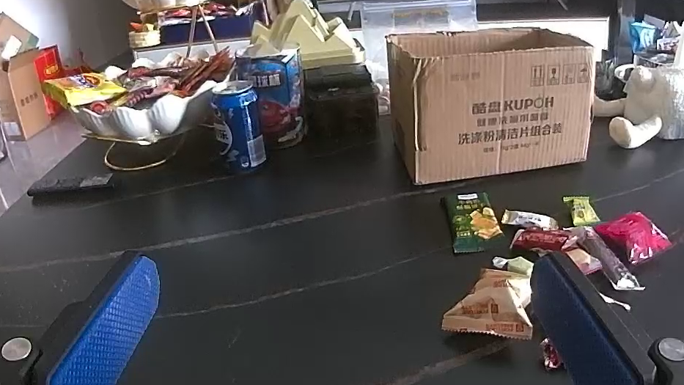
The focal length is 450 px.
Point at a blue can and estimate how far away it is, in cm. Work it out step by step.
Position in the image: (233, 102)
Endpoints: (231, 82), (245, 171)
Size in the image = sqrt((245 - 231)^2 + (171 - 82)^2) = 90 px
Actual size: about 11.6 cm
Depth = focal length * actual size / size in the image = 450 * 11.6 / 90 = 58.0 cm
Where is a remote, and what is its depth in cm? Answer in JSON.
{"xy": [103, 182], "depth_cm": 55.8}
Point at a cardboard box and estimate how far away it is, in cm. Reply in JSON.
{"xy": [486, 102], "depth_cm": 47.5}
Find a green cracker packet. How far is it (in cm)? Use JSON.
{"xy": [469, 211], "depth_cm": 44.3}
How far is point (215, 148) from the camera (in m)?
0.669
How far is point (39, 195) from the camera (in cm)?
55.6
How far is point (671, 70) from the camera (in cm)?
55.0
